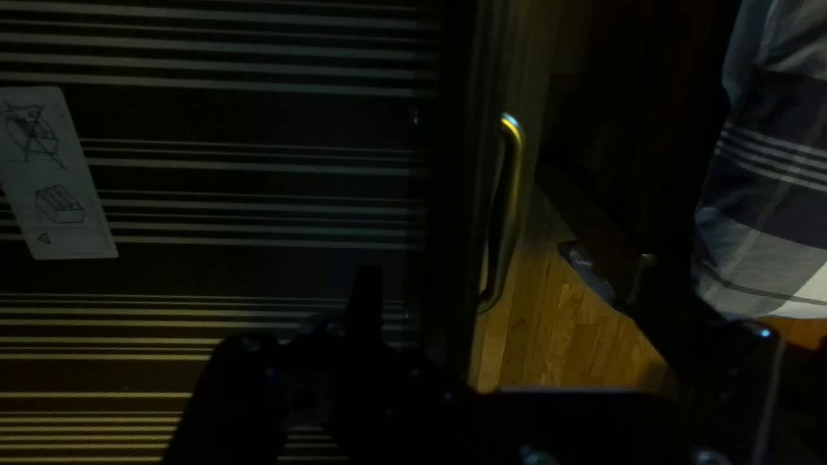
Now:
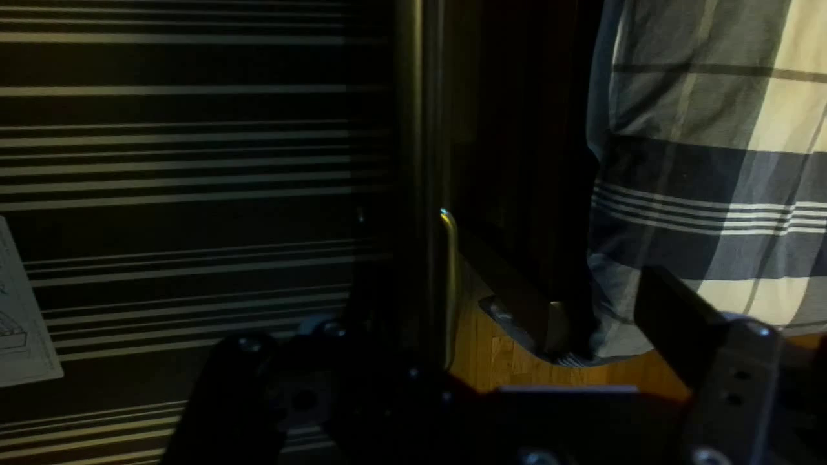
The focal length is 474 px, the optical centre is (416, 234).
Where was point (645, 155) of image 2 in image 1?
[797, 98]
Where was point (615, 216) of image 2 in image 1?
[743, 167]
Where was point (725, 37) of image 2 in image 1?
out of view
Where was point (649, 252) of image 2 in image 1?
[775, 212]
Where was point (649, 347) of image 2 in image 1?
[748, 315]
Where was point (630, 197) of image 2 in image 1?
[767, 146]
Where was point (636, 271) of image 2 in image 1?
[754, 231]
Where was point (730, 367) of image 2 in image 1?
on the gripper
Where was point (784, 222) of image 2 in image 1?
out of view
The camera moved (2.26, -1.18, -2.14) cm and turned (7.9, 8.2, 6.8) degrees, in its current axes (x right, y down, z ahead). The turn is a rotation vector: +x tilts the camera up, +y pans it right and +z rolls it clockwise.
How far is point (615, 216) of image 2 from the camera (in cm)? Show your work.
Match in image 1: (743, 167)
Lens distortion: small
With the camera's turn undone = (743, 167) rotated by (-7.9, -8.2, -6.8) degrees = (642, 205)
Shift in x = 642 - 615 = 27 px
Pixels from centre = 642 - 416 = 226 px
Depth = (focal length × move right - pixels from centre × move ahead) / shift = (474 × 2.26 - 226 × (-2.14)) / 27 = (1071.24 - (-483.64)) / 27 = 1554.88 / 27 = 57.6 cm
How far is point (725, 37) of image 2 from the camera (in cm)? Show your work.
Match in image 1: out of view, so can't triangulate
Depth ≈ 47.9 cm
